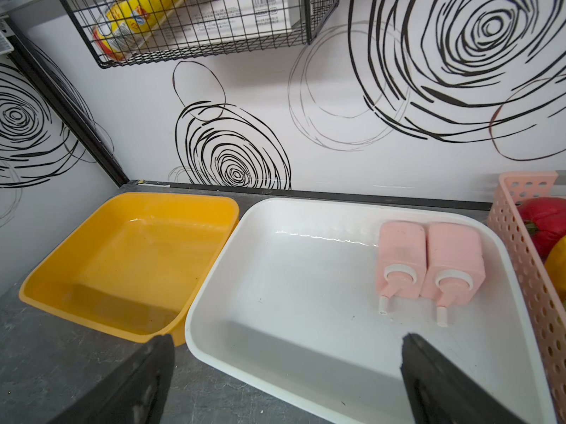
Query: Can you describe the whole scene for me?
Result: A yellow bin and a white bin sit side by side on a dark surface, and the white one holds two pink pump bottles lying down. A pink perforated basket with red and yellow items is at the right edge. Behind them is a white wall with black swirling circles, and a black wire basket hangs above.
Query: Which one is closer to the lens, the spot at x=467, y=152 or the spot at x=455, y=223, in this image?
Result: the spot at x=455, y=223
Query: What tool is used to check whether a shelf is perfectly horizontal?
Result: A spirit level
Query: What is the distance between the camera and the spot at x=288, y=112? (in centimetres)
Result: about 45.6 cm
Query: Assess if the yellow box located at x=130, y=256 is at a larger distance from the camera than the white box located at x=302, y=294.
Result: yes
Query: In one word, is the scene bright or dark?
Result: Bright
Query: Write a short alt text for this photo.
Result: Two pink pump bottles lie in a white bin beside an empty yellow bin, in front of a wall with black swirls.
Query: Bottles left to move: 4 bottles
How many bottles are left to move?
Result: There are 4 bottles left to move.
